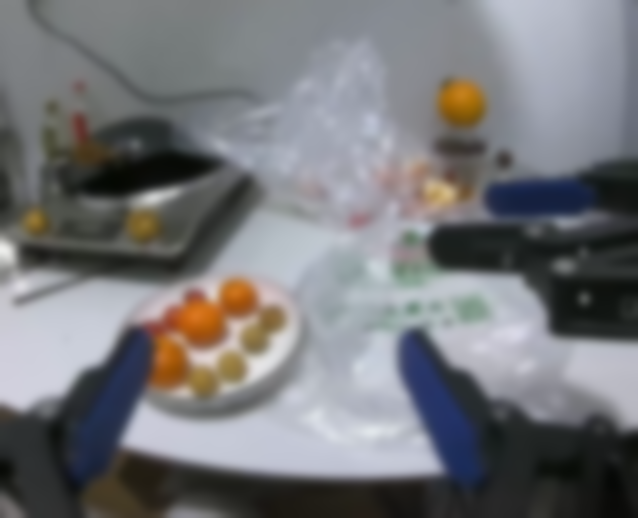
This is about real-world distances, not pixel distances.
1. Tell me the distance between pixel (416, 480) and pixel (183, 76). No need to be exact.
The estimated distance from pixel (183, 76) to pixel (416, 480) is 855 mm.
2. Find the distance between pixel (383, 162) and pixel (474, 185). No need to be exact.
Pixel (383, 162) and pixel (474, 185) sit about 149 mm from each other.
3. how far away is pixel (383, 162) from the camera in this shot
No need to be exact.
By my estimate, pixel (383, 162) is 538 mm from the camera.
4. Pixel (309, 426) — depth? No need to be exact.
Pixel (309, 426) appears at a camera distance of 265 mm.
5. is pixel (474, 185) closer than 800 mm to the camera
Yep.
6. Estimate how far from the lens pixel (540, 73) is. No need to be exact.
Pixel (540, 73) lies at roughly 681 mm from the camera.
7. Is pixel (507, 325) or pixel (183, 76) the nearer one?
Pixel (507, 325) and pixel (183, 76) differ in depth, and the closer of them is pixel (507, 325).
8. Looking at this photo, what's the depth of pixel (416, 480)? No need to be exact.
From the lens, pixel (416, 480) is about 226 mm away.
